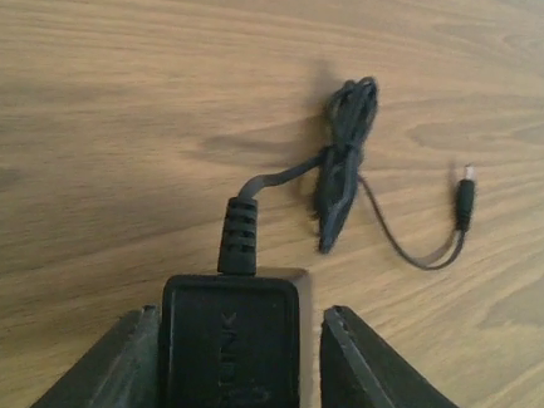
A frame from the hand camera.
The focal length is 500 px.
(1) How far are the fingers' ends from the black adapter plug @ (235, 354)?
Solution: 0.6 cm
